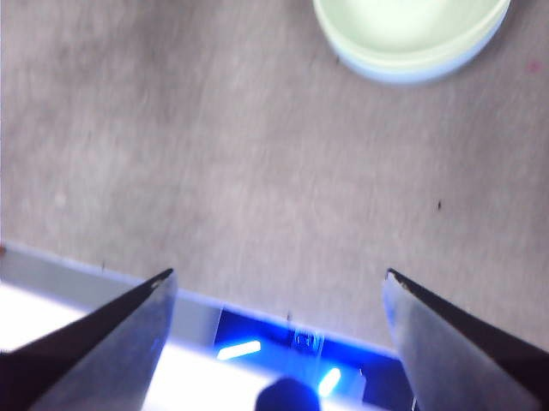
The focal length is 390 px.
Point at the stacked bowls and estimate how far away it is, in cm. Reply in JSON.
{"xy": [412, 34], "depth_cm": 33.0}
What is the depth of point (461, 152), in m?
0.318
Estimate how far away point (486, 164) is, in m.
0.310
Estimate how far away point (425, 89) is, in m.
0.334
